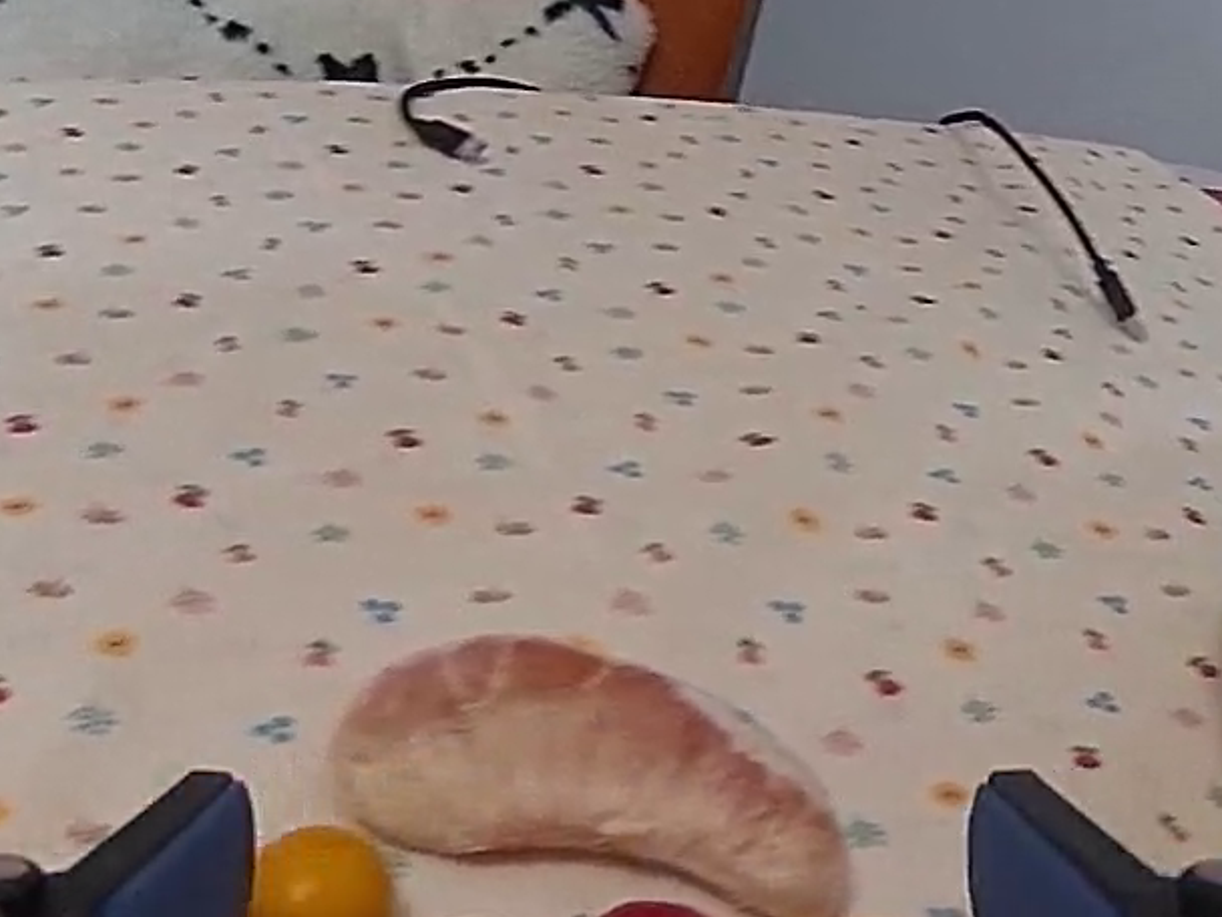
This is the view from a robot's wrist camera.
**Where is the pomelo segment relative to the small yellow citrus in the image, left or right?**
right

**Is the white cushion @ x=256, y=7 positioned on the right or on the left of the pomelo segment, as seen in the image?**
left

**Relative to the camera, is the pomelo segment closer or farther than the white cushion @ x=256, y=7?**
closer

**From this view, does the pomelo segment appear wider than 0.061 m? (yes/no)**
no

